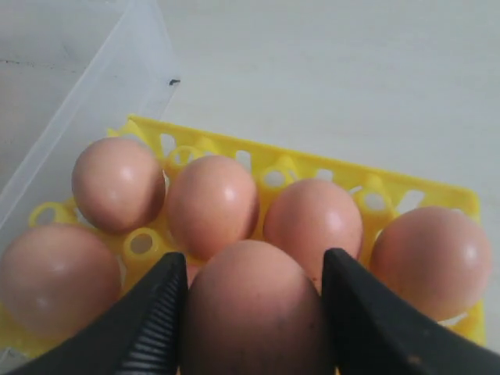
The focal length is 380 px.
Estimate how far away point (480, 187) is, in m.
0.227
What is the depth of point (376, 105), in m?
0.266
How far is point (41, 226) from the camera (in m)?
0.156
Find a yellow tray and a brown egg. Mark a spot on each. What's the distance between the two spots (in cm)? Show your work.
Yellow tray: pixel (380, 199), depth ≈ 17.6 cm
Brown egg: pixel (254, 318), depth ≈ 8.8 cm
Offset across the image ≈ 6.3 cm
Depth offset = 17.6 - 8.8 = 8.8 cm
Straight-line distance = sqrt(offset across the image^2 + depth offset^2) = sqrt(6.3^2 + 8.8^2) = 10.8 cm
